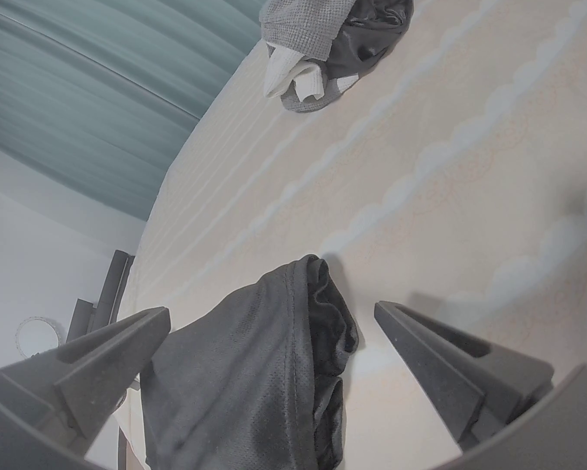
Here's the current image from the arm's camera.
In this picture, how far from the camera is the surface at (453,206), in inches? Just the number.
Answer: 4.2
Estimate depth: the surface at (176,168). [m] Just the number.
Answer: 1.034
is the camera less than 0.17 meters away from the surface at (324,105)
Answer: Nope.
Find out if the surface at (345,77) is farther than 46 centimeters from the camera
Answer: Nope.
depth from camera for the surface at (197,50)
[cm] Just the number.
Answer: 100.8
